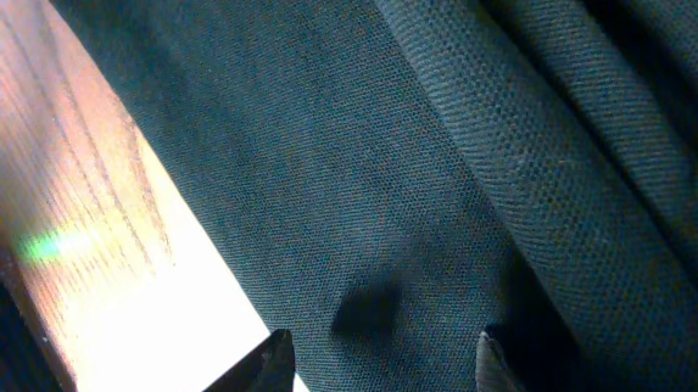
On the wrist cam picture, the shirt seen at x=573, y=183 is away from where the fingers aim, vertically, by 4.7 cm up.
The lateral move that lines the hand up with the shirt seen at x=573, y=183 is 3.4 cm right.
